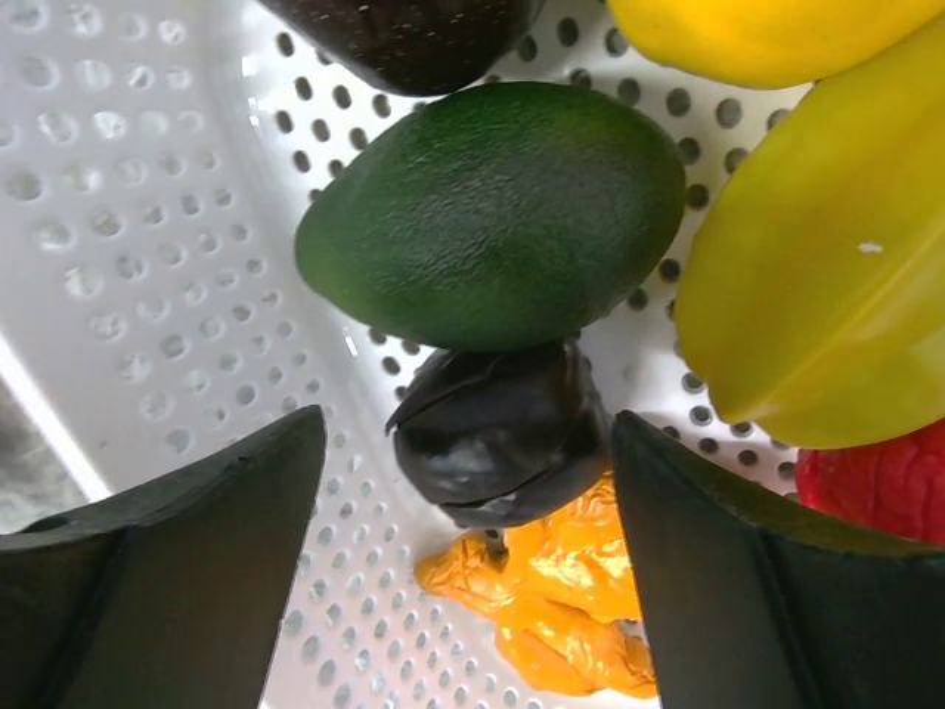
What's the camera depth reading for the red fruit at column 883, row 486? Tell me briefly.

Approximately 118mm.

